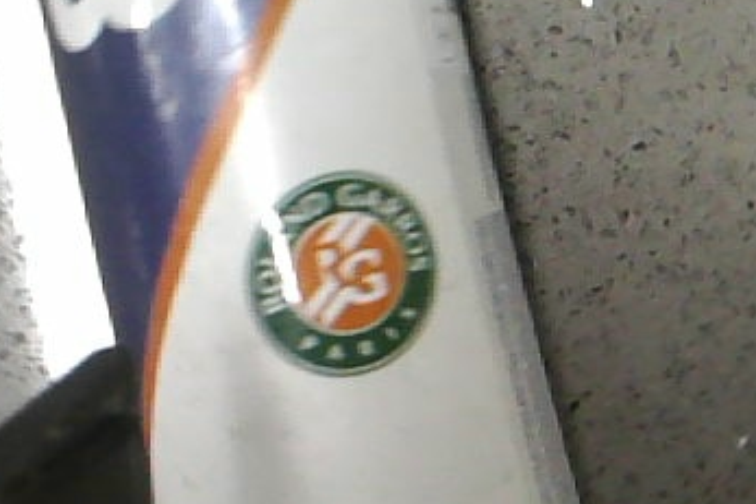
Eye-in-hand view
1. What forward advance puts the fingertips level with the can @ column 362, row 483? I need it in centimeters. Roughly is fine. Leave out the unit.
3
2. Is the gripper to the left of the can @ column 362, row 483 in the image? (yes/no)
No
